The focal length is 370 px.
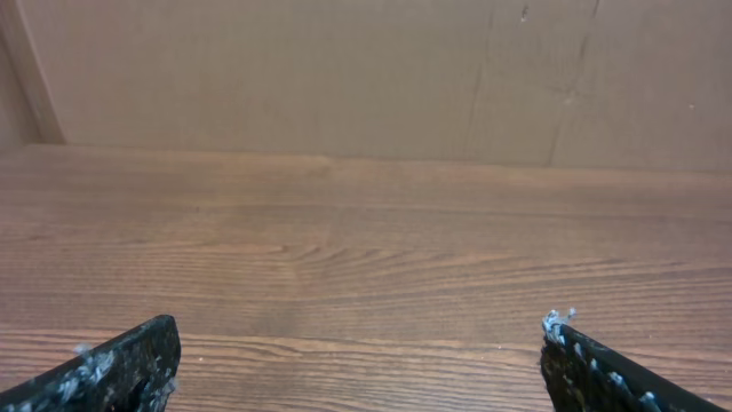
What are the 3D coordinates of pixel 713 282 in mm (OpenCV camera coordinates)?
(355, 77, 377)

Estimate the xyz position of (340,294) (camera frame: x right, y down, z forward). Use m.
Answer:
(-0.025, 0.080, 0.341)

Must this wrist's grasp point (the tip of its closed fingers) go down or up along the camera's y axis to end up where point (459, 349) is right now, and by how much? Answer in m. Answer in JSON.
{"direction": "down", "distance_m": 0.080}

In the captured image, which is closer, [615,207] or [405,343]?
[405,343]

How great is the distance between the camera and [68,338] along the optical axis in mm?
288

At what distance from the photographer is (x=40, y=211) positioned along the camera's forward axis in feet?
1.447

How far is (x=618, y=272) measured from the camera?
38.4 centimetres

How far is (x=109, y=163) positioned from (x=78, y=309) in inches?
13.01

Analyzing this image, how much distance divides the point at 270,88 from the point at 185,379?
436 mm

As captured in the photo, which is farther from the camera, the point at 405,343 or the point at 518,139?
the point at 518,139

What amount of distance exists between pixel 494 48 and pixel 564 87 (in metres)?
0.128

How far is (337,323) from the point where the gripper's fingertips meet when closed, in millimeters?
228

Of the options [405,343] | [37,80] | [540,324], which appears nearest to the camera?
[405,343]

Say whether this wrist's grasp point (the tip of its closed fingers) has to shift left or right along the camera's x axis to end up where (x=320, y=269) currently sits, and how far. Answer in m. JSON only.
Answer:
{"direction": "left", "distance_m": 0.045}

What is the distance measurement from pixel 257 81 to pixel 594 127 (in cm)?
53.7

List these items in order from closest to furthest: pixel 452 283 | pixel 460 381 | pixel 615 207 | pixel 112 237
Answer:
pixel 460 381, pixel 452 283, pixel 112 237, pixel 615 207

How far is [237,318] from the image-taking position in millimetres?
312

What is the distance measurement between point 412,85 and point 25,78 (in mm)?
602

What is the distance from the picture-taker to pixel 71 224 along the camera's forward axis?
0.420 m

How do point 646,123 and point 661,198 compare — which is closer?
point 661,198

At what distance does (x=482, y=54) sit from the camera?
0.544 meters

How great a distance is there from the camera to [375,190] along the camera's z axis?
521 mm

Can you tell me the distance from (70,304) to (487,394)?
350 mm

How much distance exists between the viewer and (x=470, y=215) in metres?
0.472

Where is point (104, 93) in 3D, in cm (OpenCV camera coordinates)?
(-41.5, -18.0, 58.2)

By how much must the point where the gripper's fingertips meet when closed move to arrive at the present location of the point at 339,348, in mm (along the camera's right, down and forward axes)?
(-21, 77, 196)

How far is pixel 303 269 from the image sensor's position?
1.211 feet
